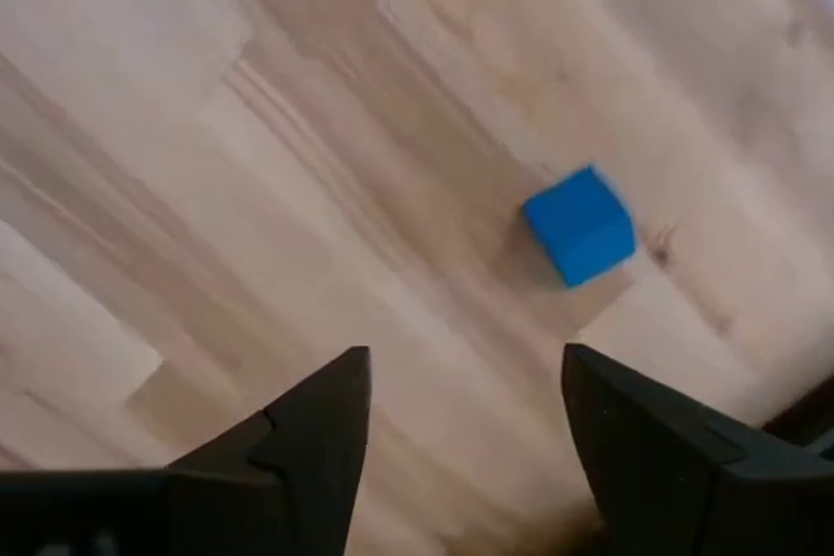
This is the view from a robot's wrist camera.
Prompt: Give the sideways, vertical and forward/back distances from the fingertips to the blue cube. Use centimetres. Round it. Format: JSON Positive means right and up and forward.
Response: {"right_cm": 5, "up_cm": 1, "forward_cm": 8}

